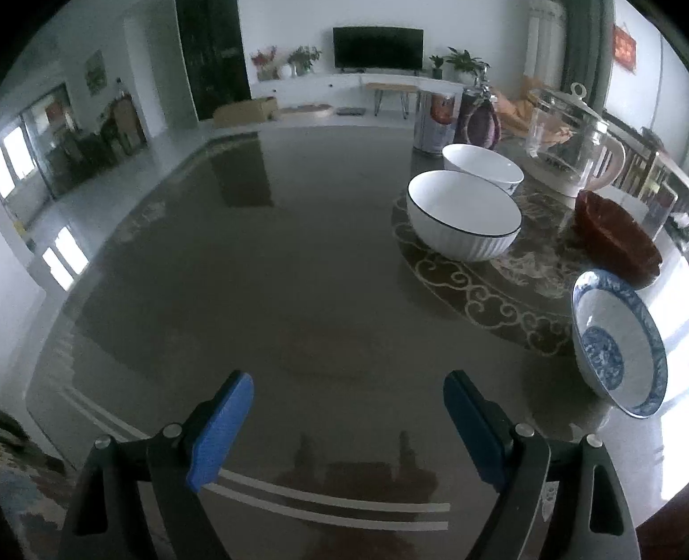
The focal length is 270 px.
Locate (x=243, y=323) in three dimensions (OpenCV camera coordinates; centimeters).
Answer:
(-8.6, 3.6, 22.0)

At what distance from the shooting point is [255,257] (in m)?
0.273

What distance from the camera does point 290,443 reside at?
15.5cm

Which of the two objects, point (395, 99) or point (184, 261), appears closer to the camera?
point (184, 261)

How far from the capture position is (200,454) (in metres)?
0.059

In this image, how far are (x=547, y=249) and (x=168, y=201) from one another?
1.854ft

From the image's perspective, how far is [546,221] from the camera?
0.309 m

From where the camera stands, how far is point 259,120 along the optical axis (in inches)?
91.19

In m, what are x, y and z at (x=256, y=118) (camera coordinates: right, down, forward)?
(-0.873, -1.631, 2.306)

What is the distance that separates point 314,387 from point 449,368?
100 millimetres

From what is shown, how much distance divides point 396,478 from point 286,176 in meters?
0.395

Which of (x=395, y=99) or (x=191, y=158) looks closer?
(x=191, y=158)

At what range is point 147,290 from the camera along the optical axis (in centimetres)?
25.3

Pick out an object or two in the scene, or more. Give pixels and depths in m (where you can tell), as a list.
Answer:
- can (433,122): 0.381 m
- blue plate (619,345)
- red dishes (614,238)
- ribbed bowl (463,216): 0.261 m

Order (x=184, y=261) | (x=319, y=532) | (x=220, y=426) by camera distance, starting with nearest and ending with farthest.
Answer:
(x=220, y=426) → (x=319, y=532) → (x=184, y=261)

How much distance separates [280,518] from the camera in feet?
0.391

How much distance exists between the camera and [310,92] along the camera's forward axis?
7.600 ft

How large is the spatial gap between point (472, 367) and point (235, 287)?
0.719 ft
